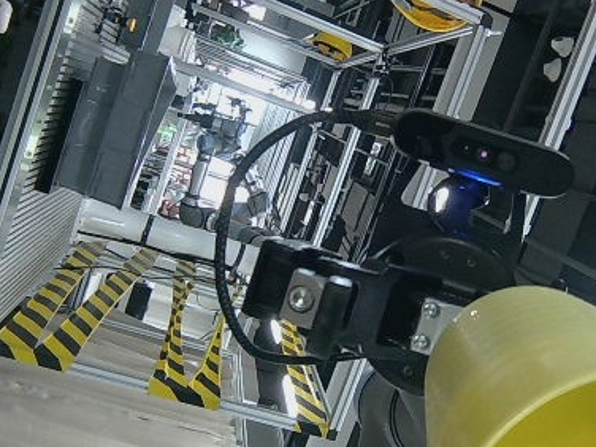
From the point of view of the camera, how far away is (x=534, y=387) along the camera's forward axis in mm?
137

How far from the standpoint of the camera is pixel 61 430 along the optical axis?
274.5cm

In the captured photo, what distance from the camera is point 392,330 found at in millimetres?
270

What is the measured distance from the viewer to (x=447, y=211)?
336 mm

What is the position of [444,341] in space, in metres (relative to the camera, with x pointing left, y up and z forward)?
(-0.042, -0.034, 0.205)

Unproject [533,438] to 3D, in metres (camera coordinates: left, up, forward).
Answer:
(-0.069, -0.064, 0.210)

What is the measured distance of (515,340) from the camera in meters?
0.16

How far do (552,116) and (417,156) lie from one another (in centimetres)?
104.3

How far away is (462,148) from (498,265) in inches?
2.24

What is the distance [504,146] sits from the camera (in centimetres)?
32.7

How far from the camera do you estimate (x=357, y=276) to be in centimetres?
27.6

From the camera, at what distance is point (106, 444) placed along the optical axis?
2756 millimetres

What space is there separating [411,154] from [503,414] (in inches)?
8.72

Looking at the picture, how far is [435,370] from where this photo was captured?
0.653ft

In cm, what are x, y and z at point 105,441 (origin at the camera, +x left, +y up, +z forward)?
(70.2, -80.2, 277.4)

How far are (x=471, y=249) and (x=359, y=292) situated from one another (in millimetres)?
73
